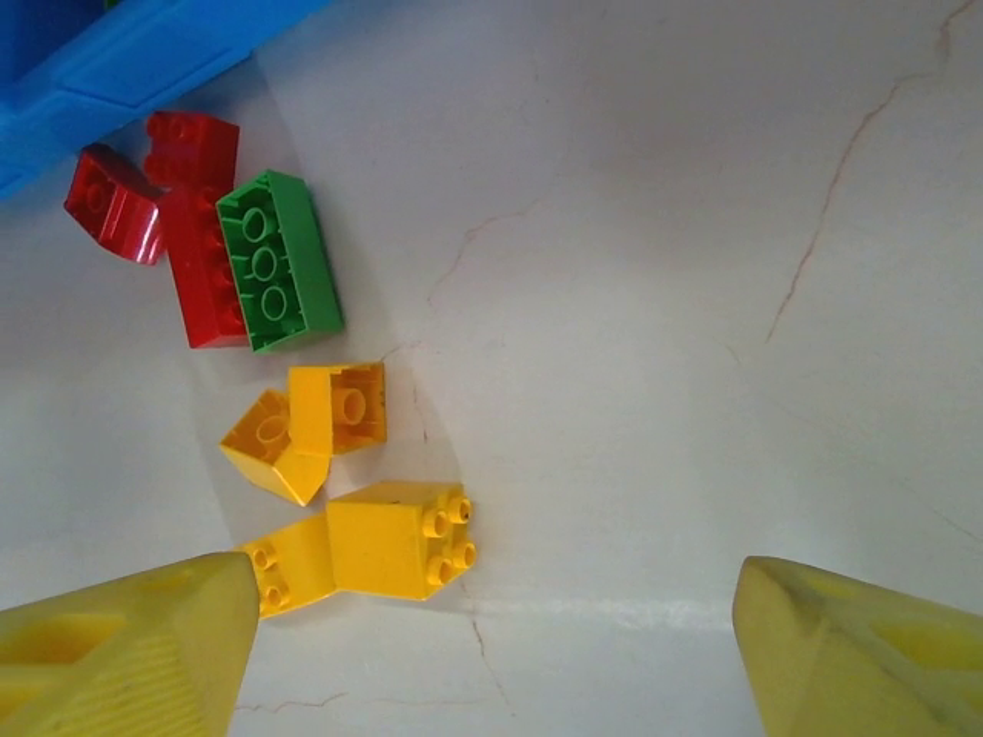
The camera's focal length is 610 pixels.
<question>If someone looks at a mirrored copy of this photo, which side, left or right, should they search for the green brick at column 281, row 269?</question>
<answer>Right.</answer>
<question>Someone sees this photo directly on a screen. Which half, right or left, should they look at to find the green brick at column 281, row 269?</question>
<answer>Left.</answer>
